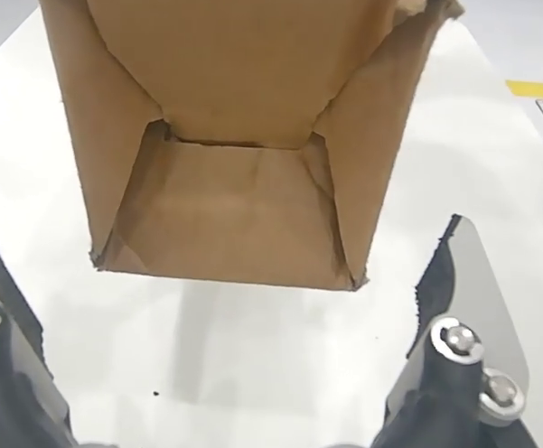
What is the depth separation between the spot at pixel [178, 134] and the spot at pixel [351, 425], the farther of the two? (Unit: cm) Spell it out.
=> thirteen centimetres
What's the z-distance of the spot at pixel [147, 268] from the camera? (Unit: cm) Spell it out.
=> twelve centimetres
the depth at the spot at pixel [194, 13]? (Unit: cm) Spell it out.
=> eight centimetres
What is the distance between the spot at pixel [351, 425] and the spot at pixel [150, 406], measured point to point? (Unit: cm) Spell it out.
=> eleven centimetres
Please tell me the depth of the spot at pixel [542, 46] as seen from the camera. (Unit: cm) Spell it out.
=> one hundred eighty-one centimetres
Length of the straight line joining the spot at pixel [178, 134] and the spot at pixel [363, 334]? (Unit: cm) Spell it out.
=> twenty-one centimetres
